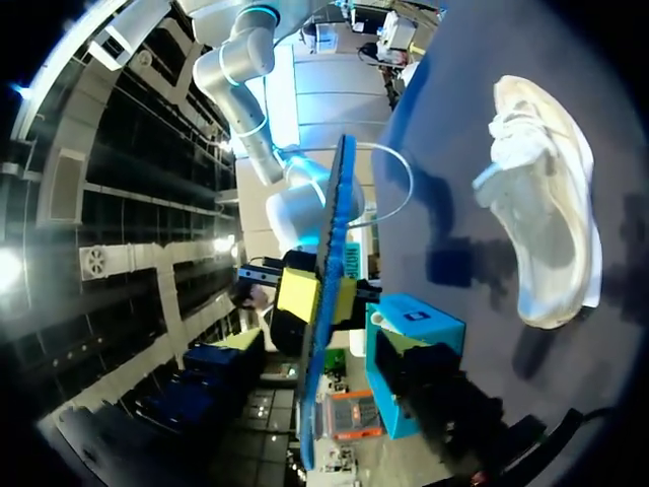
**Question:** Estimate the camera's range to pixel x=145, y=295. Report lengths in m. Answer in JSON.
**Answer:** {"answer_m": 3.335}

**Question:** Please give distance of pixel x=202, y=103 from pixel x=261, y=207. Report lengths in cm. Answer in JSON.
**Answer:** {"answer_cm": 520.2}

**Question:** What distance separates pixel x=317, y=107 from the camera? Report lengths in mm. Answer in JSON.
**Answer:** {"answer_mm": 2032}

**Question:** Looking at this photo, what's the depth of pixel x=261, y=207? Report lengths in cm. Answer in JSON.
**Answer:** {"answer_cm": 221.3}

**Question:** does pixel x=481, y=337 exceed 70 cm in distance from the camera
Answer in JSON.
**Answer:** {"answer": false}

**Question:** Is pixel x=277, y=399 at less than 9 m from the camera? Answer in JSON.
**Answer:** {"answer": true}

